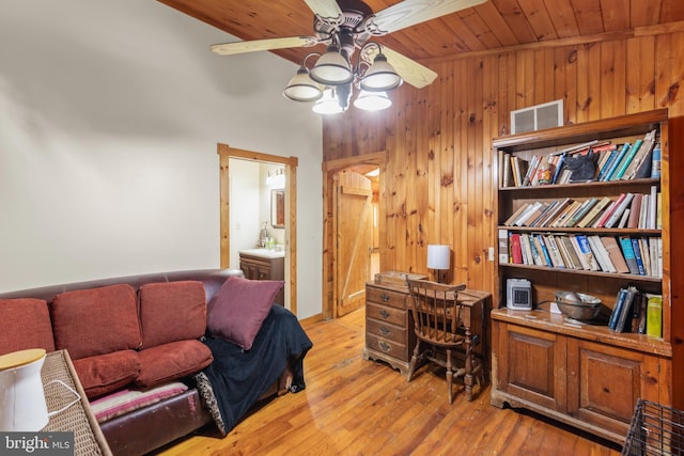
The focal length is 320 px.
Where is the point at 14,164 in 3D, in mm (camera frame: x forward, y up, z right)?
(2230, 441, -2290)

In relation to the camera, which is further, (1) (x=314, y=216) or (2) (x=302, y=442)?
(1) (x=314, y=216)

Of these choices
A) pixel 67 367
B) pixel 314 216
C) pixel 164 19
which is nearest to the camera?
pixel 67 367

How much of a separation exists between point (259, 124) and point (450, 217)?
2.31 meters

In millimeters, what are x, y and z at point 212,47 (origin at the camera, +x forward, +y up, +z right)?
(1837, 1040, -747)

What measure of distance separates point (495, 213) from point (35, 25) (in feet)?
11.9

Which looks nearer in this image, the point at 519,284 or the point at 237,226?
the point at 519,284

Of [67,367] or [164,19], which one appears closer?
[67,367]

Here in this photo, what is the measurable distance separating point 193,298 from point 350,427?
4.88ft

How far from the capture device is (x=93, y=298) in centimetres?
213

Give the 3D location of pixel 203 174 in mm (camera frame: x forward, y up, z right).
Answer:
(3164, 530, -1372)

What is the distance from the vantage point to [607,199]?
82.2 inches

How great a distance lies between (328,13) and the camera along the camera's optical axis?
147 centimetres

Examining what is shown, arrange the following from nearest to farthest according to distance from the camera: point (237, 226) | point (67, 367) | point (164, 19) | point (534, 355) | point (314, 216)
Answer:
point (67, 367), point (534, 355), point (164, 19), point (314, 216), point (237, 226)

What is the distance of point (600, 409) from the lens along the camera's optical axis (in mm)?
1938

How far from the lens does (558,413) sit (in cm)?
207

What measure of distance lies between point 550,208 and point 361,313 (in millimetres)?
2951

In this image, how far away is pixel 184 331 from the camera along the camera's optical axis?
2.36m

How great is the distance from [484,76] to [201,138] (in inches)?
106

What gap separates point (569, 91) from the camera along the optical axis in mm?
2371

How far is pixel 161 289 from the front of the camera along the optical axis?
243cm

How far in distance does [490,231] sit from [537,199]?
440 mm

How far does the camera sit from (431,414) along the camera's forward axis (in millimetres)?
2264
